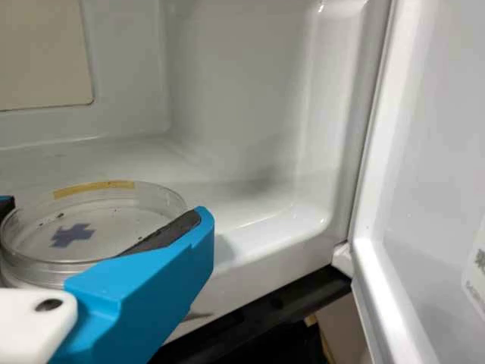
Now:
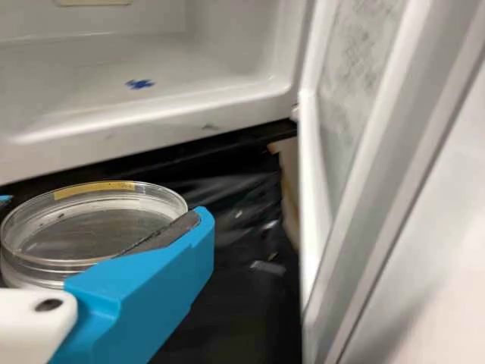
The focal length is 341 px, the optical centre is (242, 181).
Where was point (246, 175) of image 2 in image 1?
out of view
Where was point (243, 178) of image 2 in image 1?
out of view
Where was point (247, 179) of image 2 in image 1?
out of view
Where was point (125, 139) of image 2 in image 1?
out of view
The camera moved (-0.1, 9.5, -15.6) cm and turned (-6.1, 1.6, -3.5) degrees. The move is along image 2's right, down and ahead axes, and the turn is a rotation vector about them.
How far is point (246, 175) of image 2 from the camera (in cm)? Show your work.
In image 1: out of view, so can't triangulate
Depth by eye ≈ 36.5 cm
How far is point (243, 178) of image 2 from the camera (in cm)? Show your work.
In image 1: out of view, so can't triangulate
Depth by eye ≈ 36.4 cm
